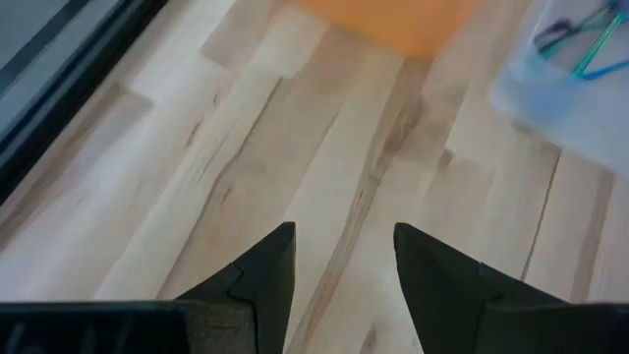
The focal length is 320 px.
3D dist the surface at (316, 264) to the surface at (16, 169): 22.6 cm
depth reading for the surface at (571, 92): 22.0 cm
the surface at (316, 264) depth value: 22.4 cm
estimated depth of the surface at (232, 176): 23.9 cm
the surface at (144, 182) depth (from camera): 23.6 cm
